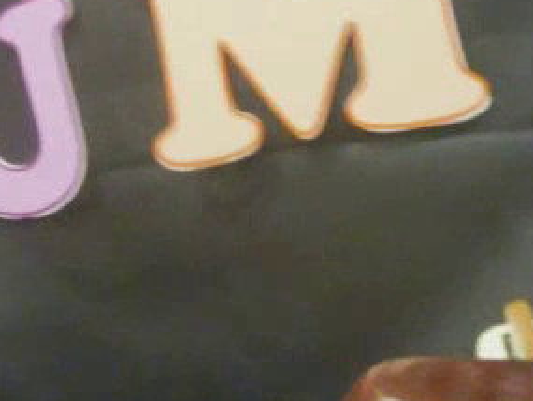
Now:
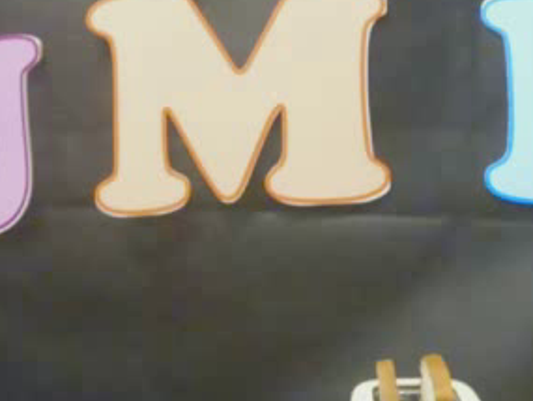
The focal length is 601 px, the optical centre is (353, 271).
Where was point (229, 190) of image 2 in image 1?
[306, 124]
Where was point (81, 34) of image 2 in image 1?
out of view
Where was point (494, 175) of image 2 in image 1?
out of view
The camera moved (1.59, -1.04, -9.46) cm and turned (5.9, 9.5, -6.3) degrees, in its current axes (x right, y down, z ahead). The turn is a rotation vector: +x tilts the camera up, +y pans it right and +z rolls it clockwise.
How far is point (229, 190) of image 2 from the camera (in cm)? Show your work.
Match in image 1: (306, 124)
Lens distortion: too large to triangulate
Depth ≈ 73.7 cm
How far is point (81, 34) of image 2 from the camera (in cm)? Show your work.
Match in image 1: out of view, so can't triangulate
Depth ≈ 66.2 cm
